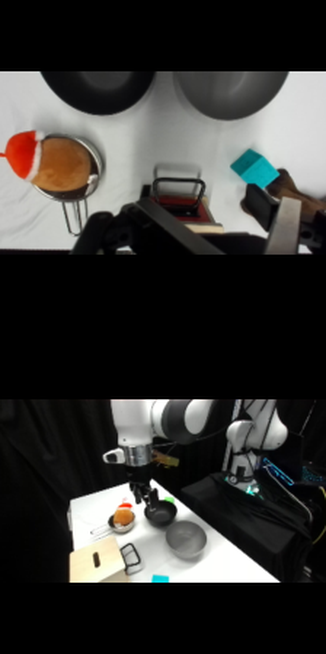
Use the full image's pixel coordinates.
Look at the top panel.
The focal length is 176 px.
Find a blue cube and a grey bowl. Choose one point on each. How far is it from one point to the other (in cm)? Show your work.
Blue cube: pixel (255, 168), depth ~ 33.2 cm
Grey bowl: pixel (230, 93), depth ~ 33.3 cm
Difference across the image ~ 14.8 cm
Depth difference = 33.3 - 33.2 = 0.1 cm
Total distance = sqrt(difference across the image**2 + depth difference**2) = sqrt(14.8**2 + 0.1**2) = 14.8 cm
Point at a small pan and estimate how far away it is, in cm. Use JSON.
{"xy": [76, 194], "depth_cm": 34.6}
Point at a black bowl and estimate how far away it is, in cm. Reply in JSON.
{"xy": [98, 90], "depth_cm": 32.0}
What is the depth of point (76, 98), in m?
0.288
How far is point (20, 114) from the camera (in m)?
0.332
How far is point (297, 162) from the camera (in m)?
0.384
